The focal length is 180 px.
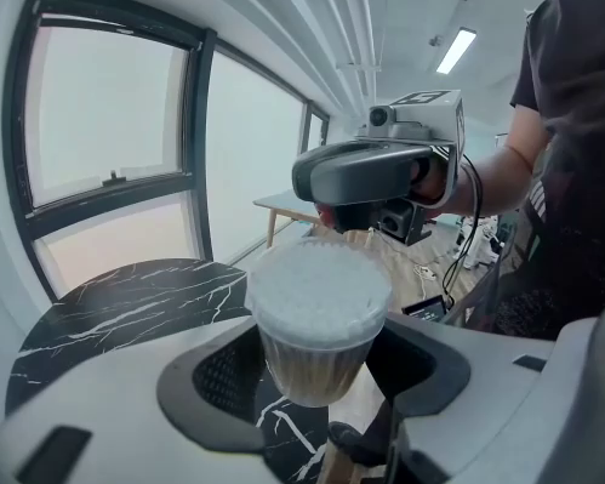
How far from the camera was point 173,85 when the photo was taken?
66.0 centimetres

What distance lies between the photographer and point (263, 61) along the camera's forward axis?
1000 mm

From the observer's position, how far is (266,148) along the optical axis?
63.62 inches

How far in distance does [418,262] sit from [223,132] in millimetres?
2506

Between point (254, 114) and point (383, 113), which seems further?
point (254, 114)

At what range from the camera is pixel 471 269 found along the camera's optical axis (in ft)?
6.511

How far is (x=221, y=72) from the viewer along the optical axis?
2.807ft

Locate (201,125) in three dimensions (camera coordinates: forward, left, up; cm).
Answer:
(84.1, 57.3, 63.8)

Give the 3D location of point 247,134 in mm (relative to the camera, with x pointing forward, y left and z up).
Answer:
(1324, 456, 874)

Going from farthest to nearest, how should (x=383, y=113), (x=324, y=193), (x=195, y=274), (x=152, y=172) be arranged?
(x=152, y=172) > (x=195, y=274) > (x=383, y=113) > (x=324, y=193)

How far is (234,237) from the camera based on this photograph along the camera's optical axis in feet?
5.164

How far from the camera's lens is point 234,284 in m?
0.535

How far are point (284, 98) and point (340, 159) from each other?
2098 millimetres

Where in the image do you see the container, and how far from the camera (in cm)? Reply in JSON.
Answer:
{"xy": [317, 317], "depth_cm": 7.0}

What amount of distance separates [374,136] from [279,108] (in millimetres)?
1927

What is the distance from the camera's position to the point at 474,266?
2.043 meters

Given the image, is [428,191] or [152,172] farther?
[152,172]

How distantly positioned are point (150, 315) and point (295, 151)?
7.484 ft
